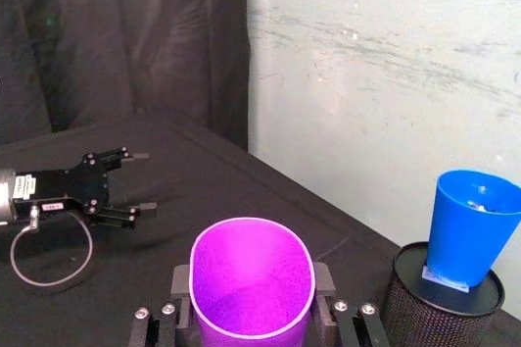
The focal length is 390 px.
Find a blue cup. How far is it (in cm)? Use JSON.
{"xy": [472, 223], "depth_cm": 28.0}
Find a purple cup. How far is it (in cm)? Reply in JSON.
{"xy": [254, 282], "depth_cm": 17.4}
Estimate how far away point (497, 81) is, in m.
0.582
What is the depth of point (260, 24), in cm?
102.9
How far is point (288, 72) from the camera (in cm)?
98.8
